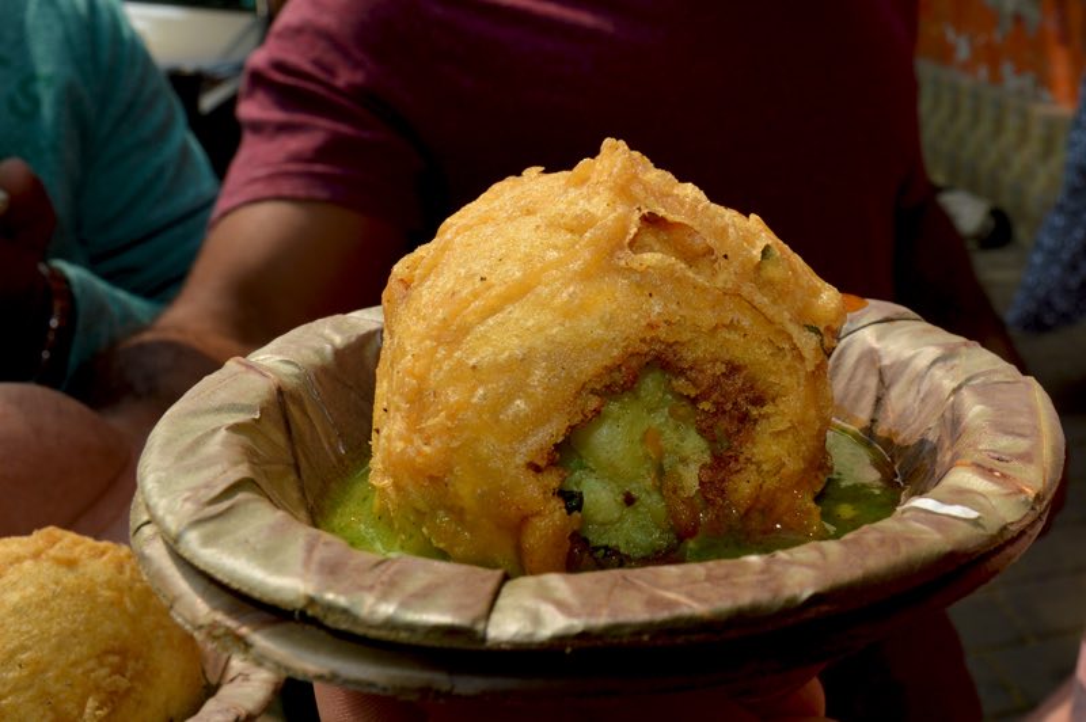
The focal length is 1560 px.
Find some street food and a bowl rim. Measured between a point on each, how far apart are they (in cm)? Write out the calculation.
Street food: pixel (599, 376), depth: about 23.2 cm
Bowl rim: pixel (641, 605), depth: about 20.2 cm
Offset in the image plane: about 3.0 cm
Depth offset = 23.2 - 20.2 = 3.0 cm
Distance = sqrt(offset in the image plane^2 + depth offset^2) = sqrt(3.0^2 + 3.0^2) = 4.2 cm
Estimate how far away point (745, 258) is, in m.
0.24
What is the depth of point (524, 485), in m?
0.23
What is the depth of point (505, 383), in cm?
23.0
